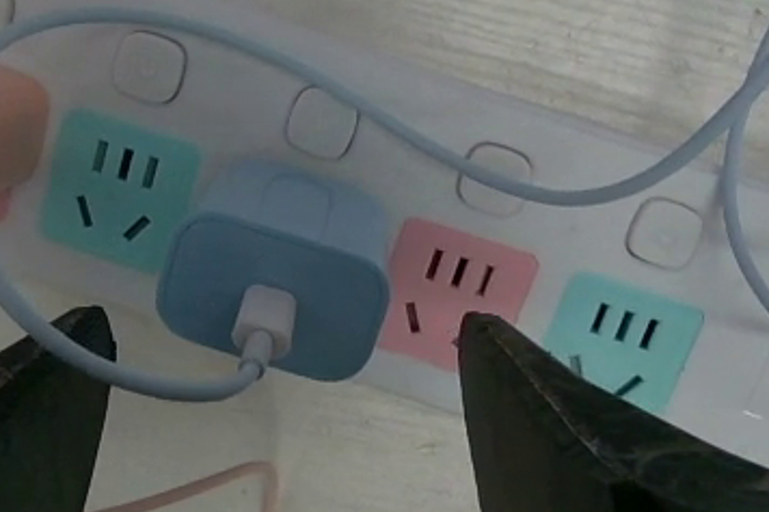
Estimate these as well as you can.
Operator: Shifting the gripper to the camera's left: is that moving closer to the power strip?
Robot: no
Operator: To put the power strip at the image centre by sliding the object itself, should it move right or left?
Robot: left
